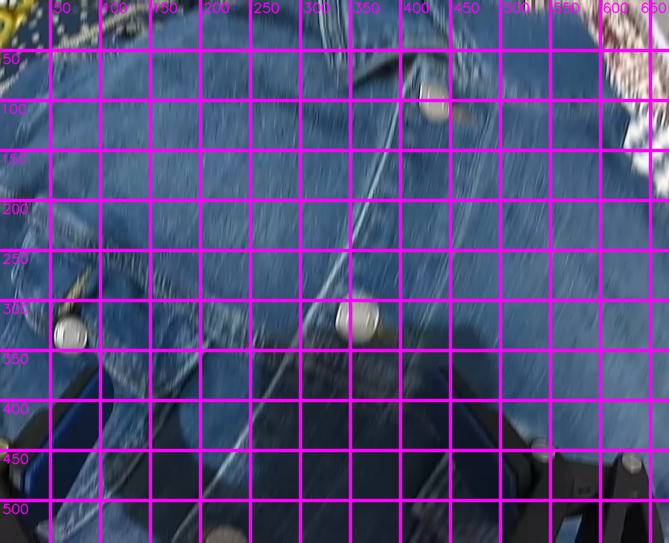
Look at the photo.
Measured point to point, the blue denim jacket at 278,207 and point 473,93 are 10 centimetres apart.
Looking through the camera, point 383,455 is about 12 centimetres away.
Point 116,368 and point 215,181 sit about 9 centimetres from each other.
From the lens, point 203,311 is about 13 centimetres away.
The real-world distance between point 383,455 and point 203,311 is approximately 8 centimetres.
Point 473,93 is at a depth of 15 centimetres.
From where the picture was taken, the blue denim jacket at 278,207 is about 14 centimetres away.
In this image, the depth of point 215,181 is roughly 14 centimetres.
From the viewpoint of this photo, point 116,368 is 13 centimetres away.
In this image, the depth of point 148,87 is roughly 16 centimetres.
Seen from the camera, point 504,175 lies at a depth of 14 centimetres.
